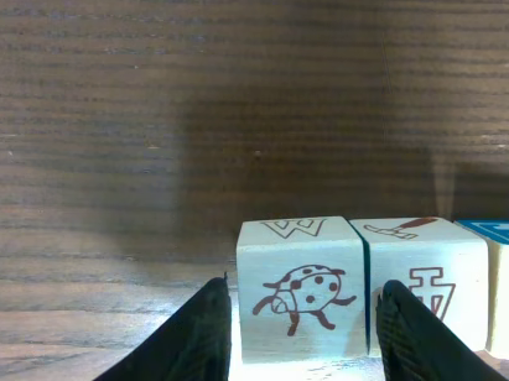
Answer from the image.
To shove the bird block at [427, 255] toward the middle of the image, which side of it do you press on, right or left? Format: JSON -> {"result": "right"}
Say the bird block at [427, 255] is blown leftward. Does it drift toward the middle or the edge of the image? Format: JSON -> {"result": "the middle"}
